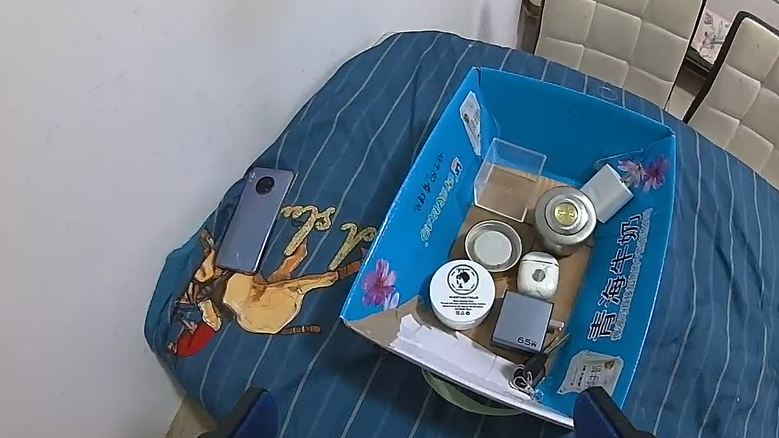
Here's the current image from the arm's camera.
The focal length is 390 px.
### Would light from a torch held at the phone have to travel left or right across the picture to reach the round lid?
right

### Is the phone the wrong answer to 'which is more to the right in this image, the phone or the round lid?'
yes

